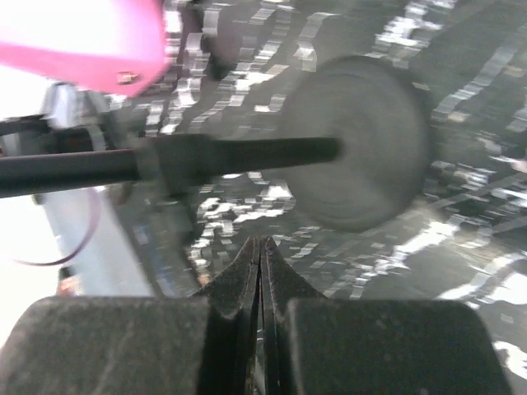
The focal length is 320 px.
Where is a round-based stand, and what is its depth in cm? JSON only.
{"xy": [357, 100], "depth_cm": 21.0}
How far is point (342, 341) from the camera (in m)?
0.032
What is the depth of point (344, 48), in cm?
21.3
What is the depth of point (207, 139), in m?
0.130
